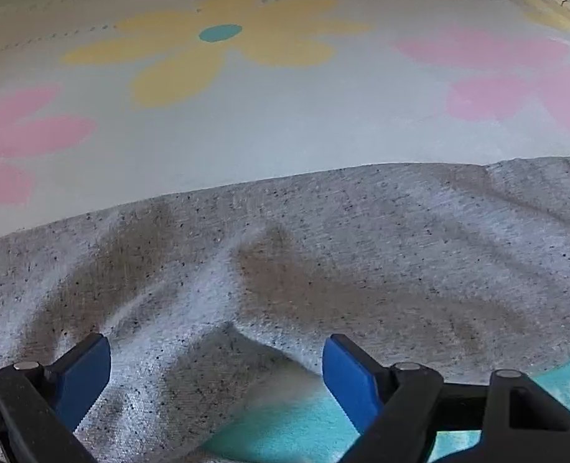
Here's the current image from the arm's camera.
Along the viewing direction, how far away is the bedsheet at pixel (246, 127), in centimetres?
37.8 cm
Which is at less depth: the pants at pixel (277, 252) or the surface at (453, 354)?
the surface at (453, 354)
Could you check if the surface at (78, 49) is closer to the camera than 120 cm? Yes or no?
yes
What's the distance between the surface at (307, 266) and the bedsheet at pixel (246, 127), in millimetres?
159 mm
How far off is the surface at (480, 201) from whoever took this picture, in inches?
11.7 in
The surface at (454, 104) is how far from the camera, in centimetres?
39.8 cm
